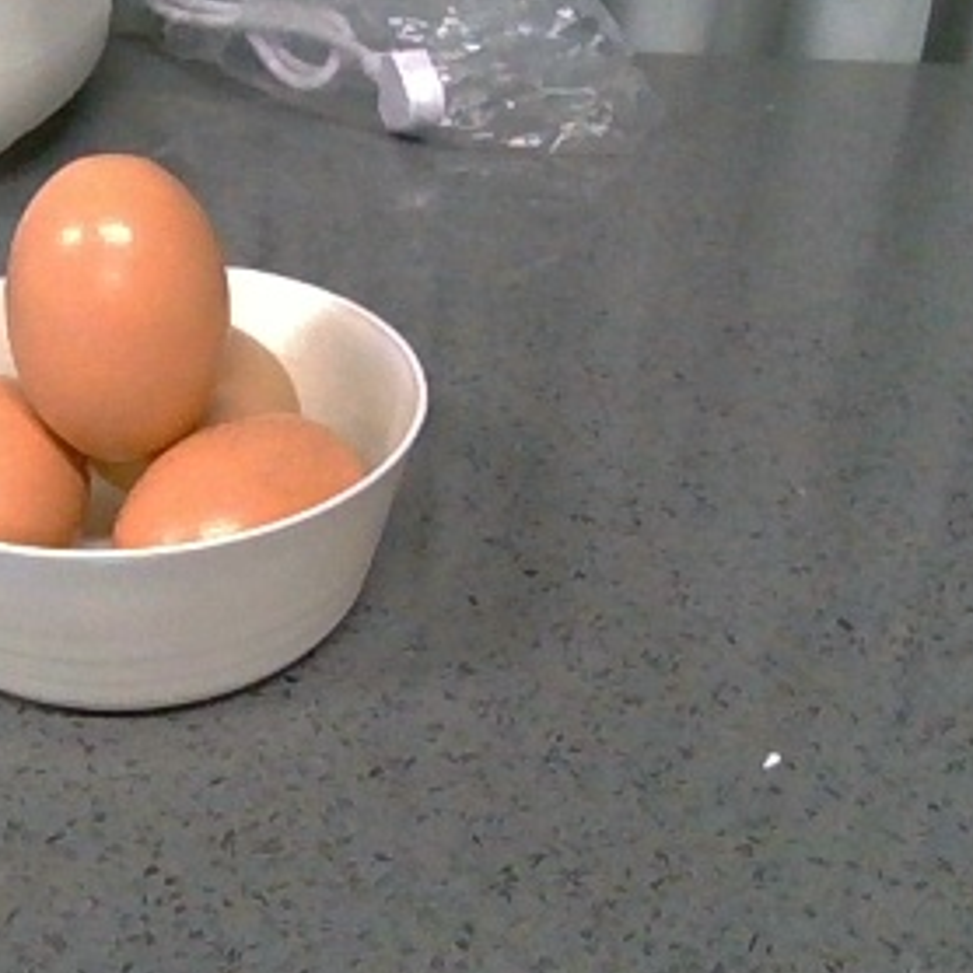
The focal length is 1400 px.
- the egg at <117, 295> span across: 4 cm
